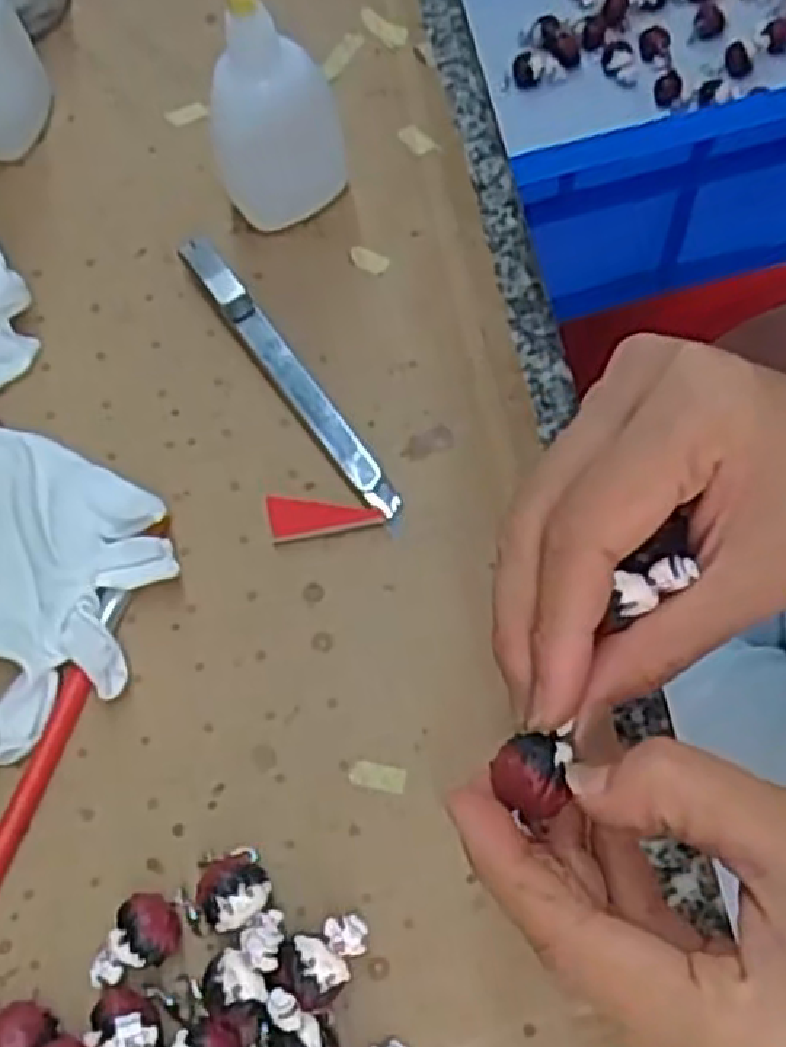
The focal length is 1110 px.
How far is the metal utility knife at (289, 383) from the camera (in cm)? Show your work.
Opposite edges: (186, 241), (397, 518)
Actual size across the view ≈ 11.9 cm
Size in the image = √((397 − 186)² + (518 − 241)²) = 348 px
Distance = focal length × actual size / size in the image = 1110 × 11.9 / 348 = 38.0 cm
